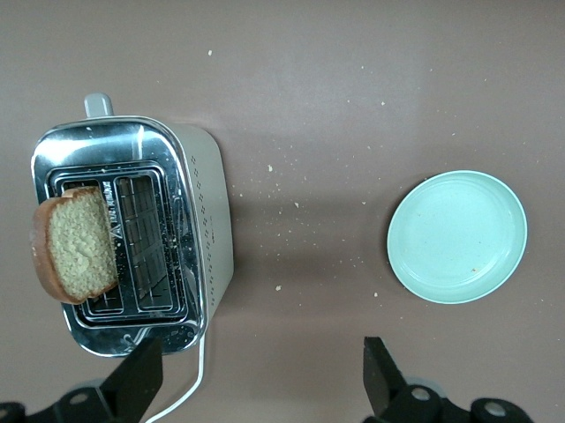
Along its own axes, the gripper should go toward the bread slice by 7.2 inches to the left and 1.0 inches up.
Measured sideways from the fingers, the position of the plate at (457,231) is 10.4 inches to the right.
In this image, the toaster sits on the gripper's left.
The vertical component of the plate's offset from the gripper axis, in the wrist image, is 0.3 inches up.
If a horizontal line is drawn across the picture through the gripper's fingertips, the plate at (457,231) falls above it.
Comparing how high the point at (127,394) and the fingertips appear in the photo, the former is lower.
